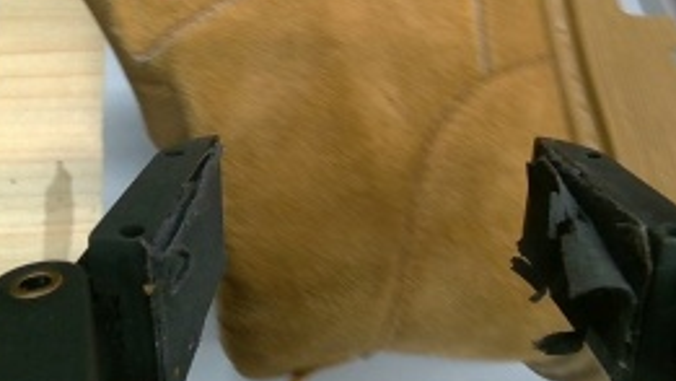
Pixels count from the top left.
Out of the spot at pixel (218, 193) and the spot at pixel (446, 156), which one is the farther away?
The spot at pixel (446, 156).
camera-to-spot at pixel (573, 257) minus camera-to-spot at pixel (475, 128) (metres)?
Around -0.051 meters.
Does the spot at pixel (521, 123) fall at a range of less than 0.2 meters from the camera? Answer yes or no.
Yes.
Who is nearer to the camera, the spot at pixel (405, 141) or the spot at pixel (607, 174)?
The spot at pixel (607, 174).
